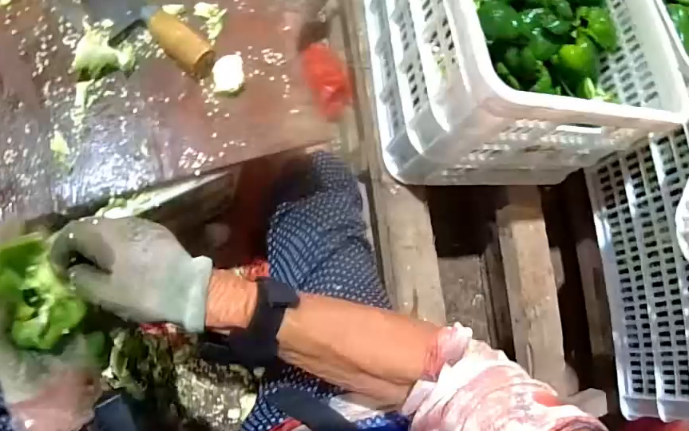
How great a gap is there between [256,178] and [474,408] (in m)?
0.475

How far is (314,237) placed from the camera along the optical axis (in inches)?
22.13

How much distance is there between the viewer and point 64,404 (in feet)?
1.027

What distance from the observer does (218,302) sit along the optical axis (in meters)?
0.325

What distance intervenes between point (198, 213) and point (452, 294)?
1.586 ft

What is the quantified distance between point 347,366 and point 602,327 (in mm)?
751

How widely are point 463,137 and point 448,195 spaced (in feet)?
1.049

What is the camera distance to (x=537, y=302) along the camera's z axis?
0.711 metres

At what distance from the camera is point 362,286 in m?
0.547

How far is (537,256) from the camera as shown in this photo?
2.375 feet

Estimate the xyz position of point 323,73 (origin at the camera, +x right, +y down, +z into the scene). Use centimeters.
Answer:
(-3.5, -23.2, 78.0)

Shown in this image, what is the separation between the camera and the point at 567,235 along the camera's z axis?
3.045 feet

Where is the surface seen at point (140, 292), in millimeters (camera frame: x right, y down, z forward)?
(-137, 53, 309)

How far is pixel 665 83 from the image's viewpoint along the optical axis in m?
0.551

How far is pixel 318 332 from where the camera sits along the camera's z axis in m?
0.334

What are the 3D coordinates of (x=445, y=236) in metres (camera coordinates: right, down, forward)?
(0.181, 0.039, 0.870)

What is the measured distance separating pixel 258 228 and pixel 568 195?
1.960 feet
